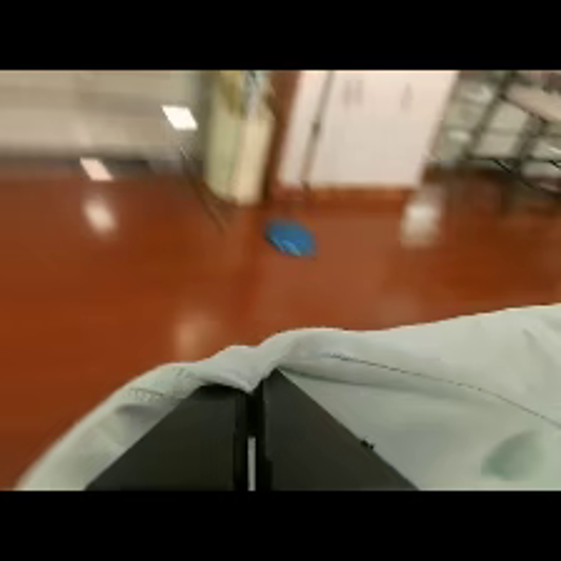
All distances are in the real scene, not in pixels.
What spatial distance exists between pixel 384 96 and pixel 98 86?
39.20 inches

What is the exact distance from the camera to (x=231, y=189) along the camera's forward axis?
6.839 ft

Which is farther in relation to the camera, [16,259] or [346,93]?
[346,93]

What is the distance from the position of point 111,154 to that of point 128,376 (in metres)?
0.975

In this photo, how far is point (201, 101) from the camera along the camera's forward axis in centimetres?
202.7

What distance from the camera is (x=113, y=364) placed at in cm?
130.5

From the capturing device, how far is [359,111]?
2150 mm

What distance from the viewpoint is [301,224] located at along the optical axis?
2082 mm

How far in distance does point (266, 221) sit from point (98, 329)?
816 millimetres

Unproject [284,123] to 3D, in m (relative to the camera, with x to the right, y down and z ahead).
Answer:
(0.078, -0.565, 2.039)

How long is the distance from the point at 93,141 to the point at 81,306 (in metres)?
0.726

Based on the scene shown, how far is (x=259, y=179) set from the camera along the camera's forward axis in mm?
2117

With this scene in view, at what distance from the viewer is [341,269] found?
190.2 cm

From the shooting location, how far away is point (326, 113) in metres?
2.089

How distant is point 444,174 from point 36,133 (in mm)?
1776

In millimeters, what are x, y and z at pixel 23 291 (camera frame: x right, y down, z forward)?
(-567, 3, 1436)

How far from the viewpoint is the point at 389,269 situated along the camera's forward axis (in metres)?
1.972

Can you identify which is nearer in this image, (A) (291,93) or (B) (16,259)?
(B) (16,259)

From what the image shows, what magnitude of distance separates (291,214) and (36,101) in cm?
89.5

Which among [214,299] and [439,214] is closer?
[214,299]

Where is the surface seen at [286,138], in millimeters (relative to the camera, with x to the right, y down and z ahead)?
(88, -522, 2074)
